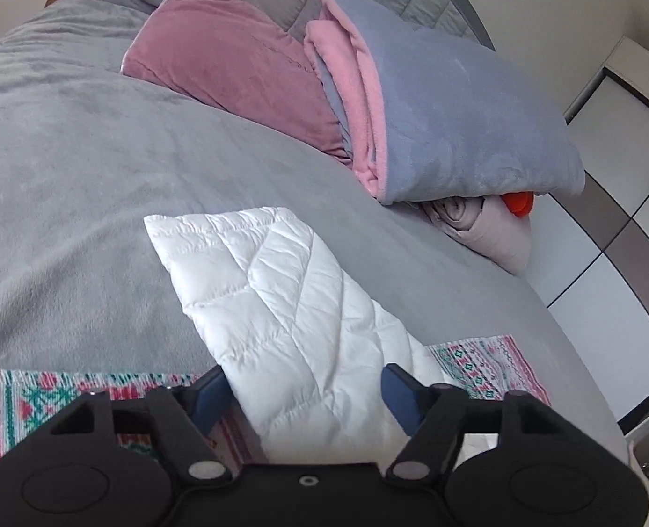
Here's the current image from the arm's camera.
How far is the spot at pixel column 315, row 140 from me, looking through this camera, in cm?
60.8 cm
Now find how far the spot at pixel column 315, row 140 is from the spot at pixel column 563, row 207. (Unit: cm)
198.7 cm
The spot at pixel column 230, row 145 is it farther from camera than the spot at pixel column 123, row 126? Return a boolean.
true
the depth at the spot at pixel column 584, row 207, in cm?
172.6 cm
the depth at the spot at pixel column 563, row 207, in cm?
183.4 cm
is the spot at pixel column 520, row 300 nearer to camera compared to the spot at pixel column 577, row 391
Return a boolean.
false
